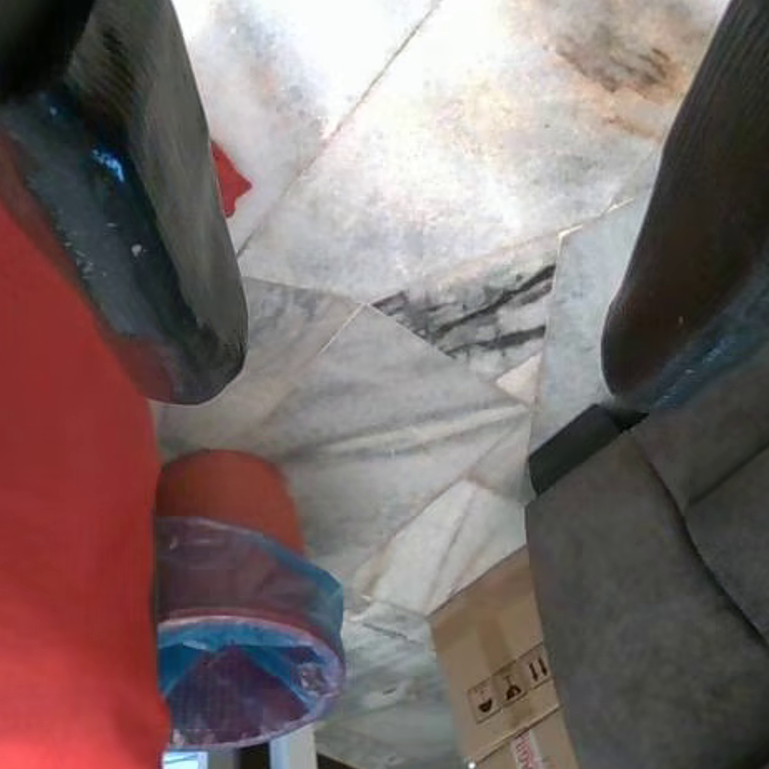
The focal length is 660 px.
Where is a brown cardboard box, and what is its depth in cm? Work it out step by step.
Pixel: (486, 631)
Edges: (476, 581), (509, 736)
Size in the image = sqrt((509 - 476)^2 + (736 - 581)^2) = 158 px
Actual size: about 23.2 cm
Depth = focal length * actual size / size in the image = 660 * 23.2 / 158 = 96.9 cm
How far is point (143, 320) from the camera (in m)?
0.068
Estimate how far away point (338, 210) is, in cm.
65.8
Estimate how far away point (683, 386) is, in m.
0.086
